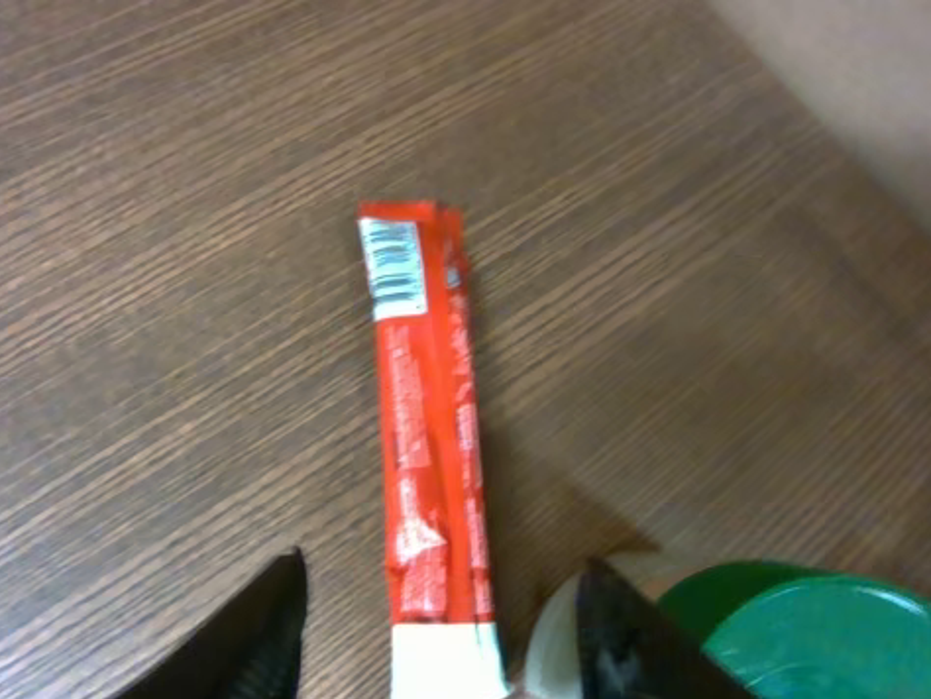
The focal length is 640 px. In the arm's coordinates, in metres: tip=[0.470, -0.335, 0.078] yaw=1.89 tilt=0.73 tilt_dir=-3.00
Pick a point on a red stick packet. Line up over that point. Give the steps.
Red stick packet: pixel (444, 648)
Going straight down, the gripper lands at: (396, 563)
Gap right in the picture ≈ 0.013 m
Gap up in the picture ≈ -0.021 m
Picture right, in the arm's axes = (cos(yaw), sin(yaw)) = (cos(1.89), sin(1.89)) = (-0.314, 0.949)
Picture up, in the arm's axes = (-sin(yaw), cos(yaw)) = (-0.949, -0.314)
Move = gap right × picture right + gap up × picture up = 0.013 × (-0.314, 0.949) + (-0.021) × (-0.949, -0.314) = (0.016, 0.019) m
Target = tip + move = (0.470, -0.335) + (0.016, 0.019) = (0.486, -0.316) m
Distance to move = √(0.016² + 0.019²) = 0.025 m
Lined up before moving (within 0.02 m)? 0.025 ≥ 0.02, so no
